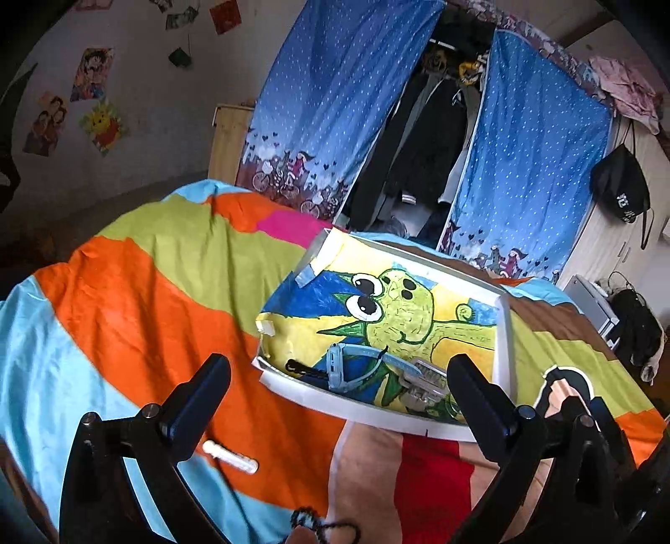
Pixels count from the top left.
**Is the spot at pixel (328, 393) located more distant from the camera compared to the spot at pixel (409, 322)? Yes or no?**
no

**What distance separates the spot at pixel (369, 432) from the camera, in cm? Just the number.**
27.2

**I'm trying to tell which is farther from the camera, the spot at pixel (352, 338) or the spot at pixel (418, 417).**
spot at pixel (352, 338)

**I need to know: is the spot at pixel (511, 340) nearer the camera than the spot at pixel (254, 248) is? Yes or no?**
yes

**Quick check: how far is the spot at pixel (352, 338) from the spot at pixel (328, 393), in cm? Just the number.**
9.5

